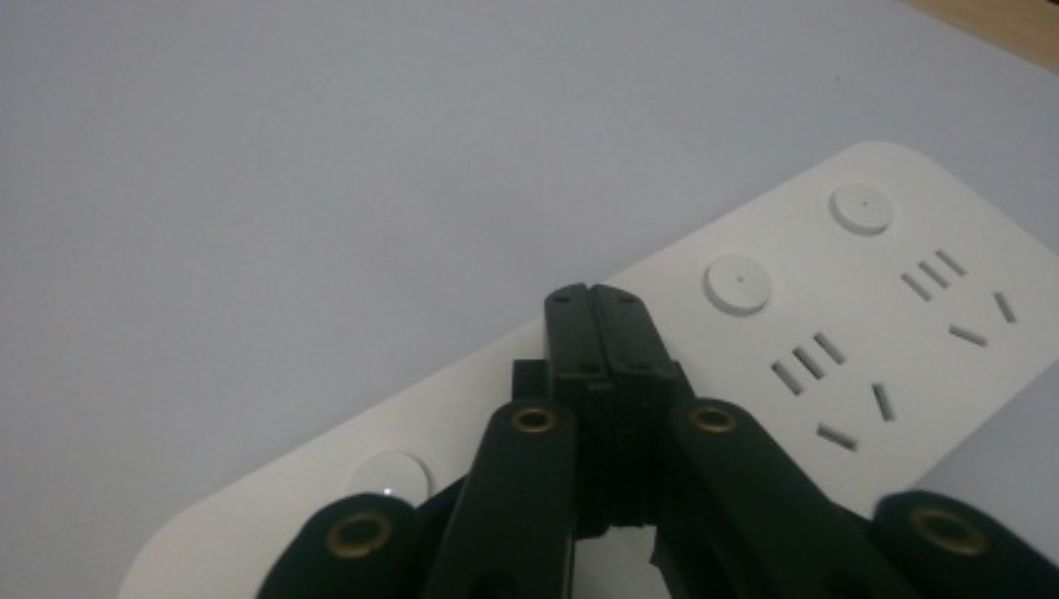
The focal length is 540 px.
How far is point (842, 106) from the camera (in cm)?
19.3
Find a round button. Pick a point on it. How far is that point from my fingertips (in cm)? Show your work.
Where the fingertips would meet: pixel (571, 341), depth ≈ 11.2 cm
Round button: pixel (738, 285), depth ≈ 11.4 cm
Forward = object depth − fingertip depth = 11.4 − 11.2 = 0.2 cm
Right of the fingertips ≈ 3.5 cm
Down from the fingertips ≈ -1.1 cm
Total distance = √(forward² + right² + down²) = √(0.2² + 3.5² + (-1.1)²) = 3.7 cm
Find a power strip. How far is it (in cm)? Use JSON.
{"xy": [850, 305], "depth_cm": 11.7}
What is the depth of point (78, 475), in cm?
12.2
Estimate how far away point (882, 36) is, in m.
0.215
